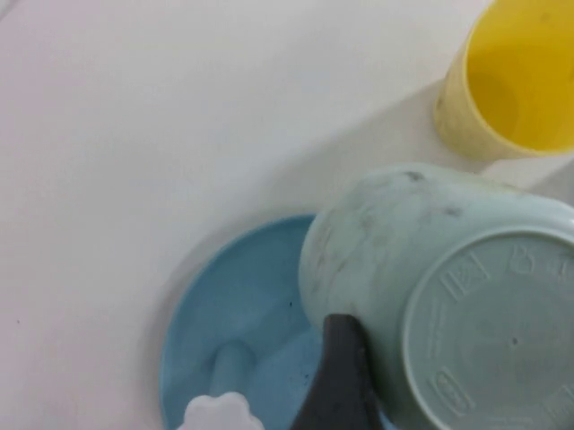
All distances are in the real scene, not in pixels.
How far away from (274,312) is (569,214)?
0.239m

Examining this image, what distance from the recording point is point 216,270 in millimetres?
342

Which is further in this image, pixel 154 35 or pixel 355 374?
pixel 154 35

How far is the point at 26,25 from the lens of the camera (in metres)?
0.351

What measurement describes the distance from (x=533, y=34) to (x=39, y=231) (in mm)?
315

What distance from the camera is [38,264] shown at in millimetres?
347

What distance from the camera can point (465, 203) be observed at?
0.122m

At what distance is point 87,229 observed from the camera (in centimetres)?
34.8

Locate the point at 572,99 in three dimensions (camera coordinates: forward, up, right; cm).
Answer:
(29.5, 6.6, 15.6)

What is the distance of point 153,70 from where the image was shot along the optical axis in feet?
1.155

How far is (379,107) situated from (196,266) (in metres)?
0.156

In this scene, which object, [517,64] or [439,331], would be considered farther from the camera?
[517,64]

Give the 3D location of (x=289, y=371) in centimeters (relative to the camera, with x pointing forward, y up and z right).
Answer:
(34.2, -9.4, 0.4)

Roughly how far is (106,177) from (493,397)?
290 mm

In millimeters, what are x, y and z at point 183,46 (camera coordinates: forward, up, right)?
(353, 114, -65)

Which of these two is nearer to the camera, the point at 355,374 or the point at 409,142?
the point at 355,374

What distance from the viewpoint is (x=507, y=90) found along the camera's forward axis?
1.116ft

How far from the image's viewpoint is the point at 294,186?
0.350 metres

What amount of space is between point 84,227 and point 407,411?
11.08 inches

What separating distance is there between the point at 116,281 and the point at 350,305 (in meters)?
0.252

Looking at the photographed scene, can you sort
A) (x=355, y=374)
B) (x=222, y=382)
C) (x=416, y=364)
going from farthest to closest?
(x=222, y=382)
(x=416, y=364)
(x=355, y=374)

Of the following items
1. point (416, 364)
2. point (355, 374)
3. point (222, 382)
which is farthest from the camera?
point (222, 382)

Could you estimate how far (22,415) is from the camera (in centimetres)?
34.2
